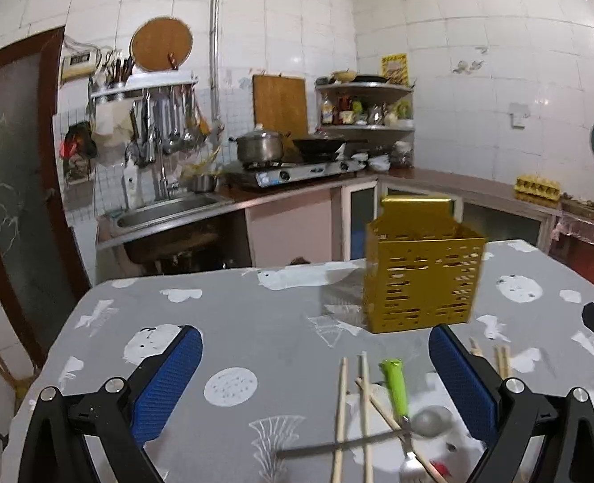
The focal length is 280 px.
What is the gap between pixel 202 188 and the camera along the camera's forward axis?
1.409 meters

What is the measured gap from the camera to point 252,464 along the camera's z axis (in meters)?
0.181

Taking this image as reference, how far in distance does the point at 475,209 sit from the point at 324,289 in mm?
1191

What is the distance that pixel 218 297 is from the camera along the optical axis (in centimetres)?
43.9

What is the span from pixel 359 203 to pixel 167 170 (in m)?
1.110

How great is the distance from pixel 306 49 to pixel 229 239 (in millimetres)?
1532

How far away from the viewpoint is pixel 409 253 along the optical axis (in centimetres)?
30.2

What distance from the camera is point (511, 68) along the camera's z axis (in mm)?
1111

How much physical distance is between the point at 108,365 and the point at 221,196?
3.324ft

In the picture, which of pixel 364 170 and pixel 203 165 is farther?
pixel 364 170

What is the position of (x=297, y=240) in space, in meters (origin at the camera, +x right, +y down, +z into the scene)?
(0.000, -0.004, 1.412)

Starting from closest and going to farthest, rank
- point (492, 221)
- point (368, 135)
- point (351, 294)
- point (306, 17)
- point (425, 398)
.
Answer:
point (425, 398) < point (351, 294) < point (492, 221) < point (306, 17) < point (368, 135)

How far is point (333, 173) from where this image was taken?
1478mm

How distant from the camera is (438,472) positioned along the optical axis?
14.9cm

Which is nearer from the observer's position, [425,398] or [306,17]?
[425,398]

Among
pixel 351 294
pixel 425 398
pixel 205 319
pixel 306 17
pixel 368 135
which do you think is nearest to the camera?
pixel 425 398

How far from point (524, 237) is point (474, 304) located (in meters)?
1.077

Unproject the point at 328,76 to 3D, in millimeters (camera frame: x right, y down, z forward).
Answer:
(228, -1317, 1904)

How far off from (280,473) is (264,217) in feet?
3.646

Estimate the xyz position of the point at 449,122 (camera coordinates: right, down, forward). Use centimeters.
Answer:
(108.0, -87.3, 163.9)

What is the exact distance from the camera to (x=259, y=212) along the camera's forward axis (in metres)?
1.205

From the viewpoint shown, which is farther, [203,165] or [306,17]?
[306,17]

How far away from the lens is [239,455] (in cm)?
19.0
